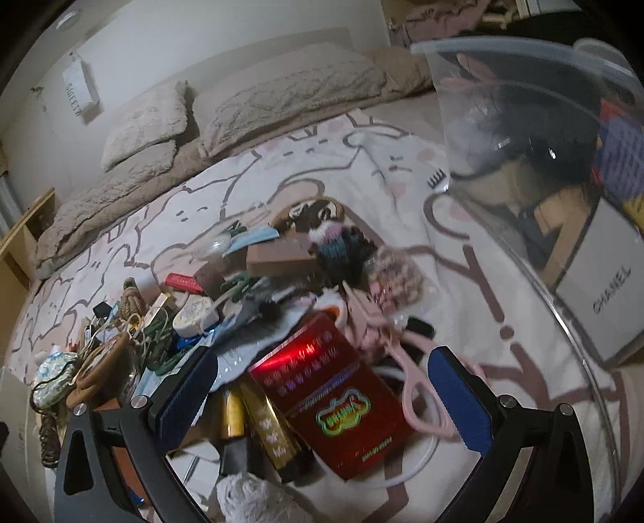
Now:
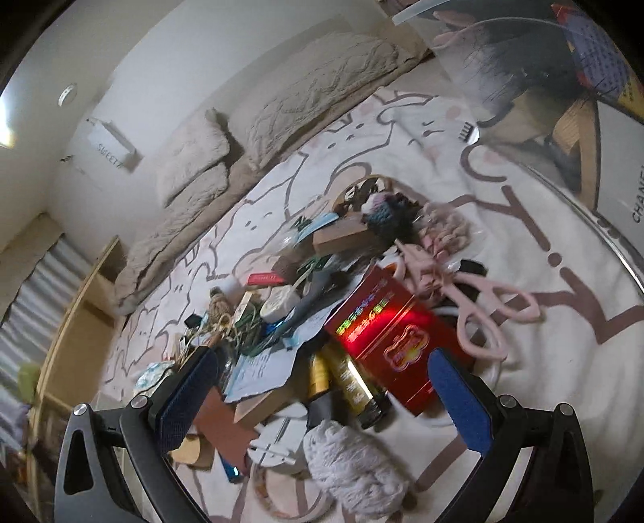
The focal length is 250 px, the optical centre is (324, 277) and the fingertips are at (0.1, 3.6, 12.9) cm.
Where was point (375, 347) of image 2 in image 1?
[308, 407]
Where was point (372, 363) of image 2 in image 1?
[301, 422]
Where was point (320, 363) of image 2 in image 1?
[235, 402]
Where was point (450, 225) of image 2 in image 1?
[404, 276]
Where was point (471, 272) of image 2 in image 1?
[419, 333]
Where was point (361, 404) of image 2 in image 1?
[282, 459]
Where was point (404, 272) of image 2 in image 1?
[346, 318]
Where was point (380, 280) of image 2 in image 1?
[324, 332]
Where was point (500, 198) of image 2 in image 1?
[460, 257]
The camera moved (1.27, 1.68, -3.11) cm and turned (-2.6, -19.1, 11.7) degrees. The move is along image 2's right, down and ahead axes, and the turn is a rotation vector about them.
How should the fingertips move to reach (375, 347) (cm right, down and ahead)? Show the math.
In image 1: (308, 407)
Lens distortion: too large to triangulate
Estimated depth ≈ 14.9 cm
Right of the camera ≈ 3.2 cm
Down from the camera ≈ 4.4 cm
Offset = (right, down, depth) - fingertips = (3.2, 4.4, 14.9) - (0.1, 3.6, 12.9) = (3.1, 0.8, 2.0) cm
Would the fingertips close on that exact spot? no
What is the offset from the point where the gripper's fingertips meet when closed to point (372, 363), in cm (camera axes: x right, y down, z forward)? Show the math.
In image 1: (301, 422)
Lens distortion: too large to triangulate
Estimated depth ≈ 14.7 cm
Right of the camera ≈ 3.0 cm
Down from the camera ≈ 5.4 cm
Offset = (right, down, depth) - fingertips = (3.0, 5.4, 14.7) - (0.1, 3.6, 12.9) = (2.9, 1.8, 1.8) cm
Would the fingertips close on that exact spot? no
